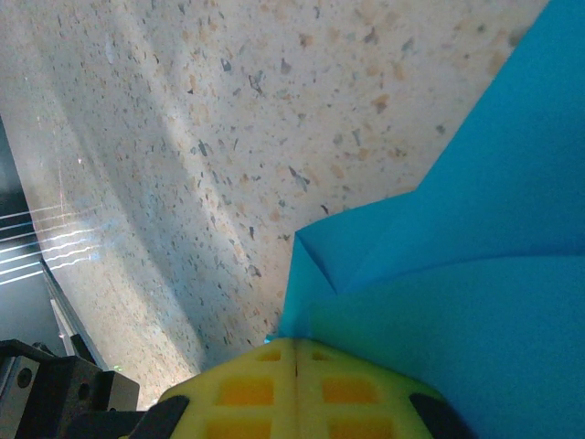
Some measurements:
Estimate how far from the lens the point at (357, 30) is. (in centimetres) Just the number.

5.8

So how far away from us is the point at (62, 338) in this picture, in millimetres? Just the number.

662

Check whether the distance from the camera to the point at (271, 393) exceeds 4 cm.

yes

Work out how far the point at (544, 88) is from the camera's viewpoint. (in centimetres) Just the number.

4.0

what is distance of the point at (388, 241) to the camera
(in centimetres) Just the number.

6.2

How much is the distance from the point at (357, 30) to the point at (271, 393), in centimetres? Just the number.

6.8

